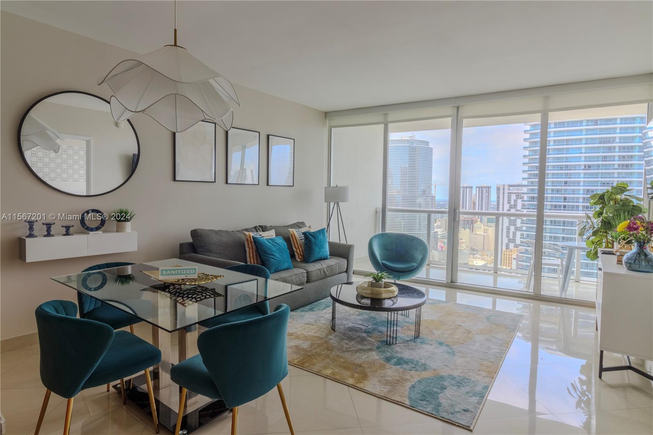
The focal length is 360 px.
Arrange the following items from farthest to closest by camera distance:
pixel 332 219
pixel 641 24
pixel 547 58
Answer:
1. pixel 332 219
2. pixel 547 58
3. pixel 641 24

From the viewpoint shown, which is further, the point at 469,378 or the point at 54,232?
the point at 54,232

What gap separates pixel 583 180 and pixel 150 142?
16.7 feet

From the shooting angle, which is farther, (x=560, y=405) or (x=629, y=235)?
(x=629, y=235)

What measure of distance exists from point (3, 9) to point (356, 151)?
471 centimetres

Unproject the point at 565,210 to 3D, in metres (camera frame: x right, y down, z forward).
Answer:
(3.04, -0.09, 4.62)

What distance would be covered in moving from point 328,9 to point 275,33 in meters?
0.60

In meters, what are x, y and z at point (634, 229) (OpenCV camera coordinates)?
(2.29, 0.09, 2.69)

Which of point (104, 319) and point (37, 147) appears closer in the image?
point (104, 319)

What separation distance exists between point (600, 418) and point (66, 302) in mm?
3154

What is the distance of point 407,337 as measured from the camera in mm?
3375

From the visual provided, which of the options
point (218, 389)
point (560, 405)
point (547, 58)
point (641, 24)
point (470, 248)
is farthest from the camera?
point (470, 248)

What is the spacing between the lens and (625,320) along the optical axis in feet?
8.46

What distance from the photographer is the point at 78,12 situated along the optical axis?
2773 mm

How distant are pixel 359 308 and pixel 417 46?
2.43 m

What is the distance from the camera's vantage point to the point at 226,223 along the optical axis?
4598 mm

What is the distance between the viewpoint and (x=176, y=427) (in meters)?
1.88

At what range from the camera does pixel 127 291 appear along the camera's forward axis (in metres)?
2.09

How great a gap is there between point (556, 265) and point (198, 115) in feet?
15.4

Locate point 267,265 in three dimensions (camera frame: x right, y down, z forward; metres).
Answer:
(-0.64, 0.52, 3.98)

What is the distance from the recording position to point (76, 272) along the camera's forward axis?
10.7ft

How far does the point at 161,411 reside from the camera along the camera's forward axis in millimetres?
2102

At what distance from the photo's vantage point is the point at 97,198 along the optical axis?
11.0ft
